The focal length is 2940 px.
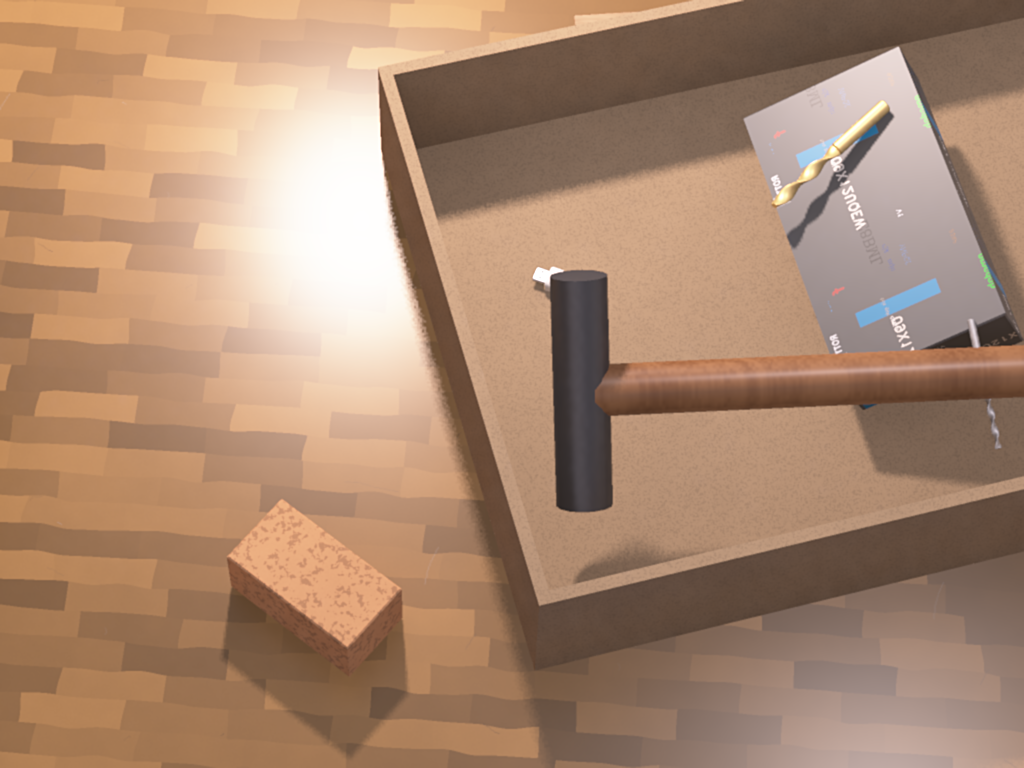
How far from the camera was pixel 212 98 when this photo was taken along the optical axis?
5.021 feet

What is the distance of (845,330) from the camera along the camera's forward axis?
4.673 ft

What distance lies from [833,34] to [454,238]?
0.743 feet

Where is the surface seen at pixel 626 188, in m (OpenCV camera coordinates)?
(0.059, -0.100, 1.506)

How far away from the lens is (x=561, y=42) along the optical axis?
1464 mm

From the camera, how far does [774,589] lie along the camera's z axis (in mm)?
1373

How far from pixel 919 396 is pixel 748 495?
0.342 ft

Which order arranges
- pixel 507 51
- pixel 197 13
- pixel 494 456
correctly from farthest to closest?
pixel 197 13 > pixel 507 51 > pixel 494 456

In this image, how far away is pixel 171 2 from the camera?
1.559 m

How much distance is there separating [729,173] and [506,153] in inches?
4.54

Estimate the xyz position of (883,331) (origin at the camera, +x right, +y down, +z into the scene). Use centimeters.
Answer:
(17.9, -2.5, 141.6)

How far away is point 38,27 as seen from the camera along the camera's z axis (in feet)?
5.084

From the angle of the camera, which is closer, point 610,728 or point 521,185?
point 610,728

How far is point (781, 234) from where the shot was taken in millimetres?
1494

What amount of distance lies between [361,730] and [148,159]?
0.334m

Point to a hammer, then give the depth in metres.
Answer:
[725, 384], 1.361 metres

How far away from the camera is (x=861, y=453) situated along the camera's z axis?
143.6cm

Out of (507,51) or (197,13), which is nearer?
(507,51)
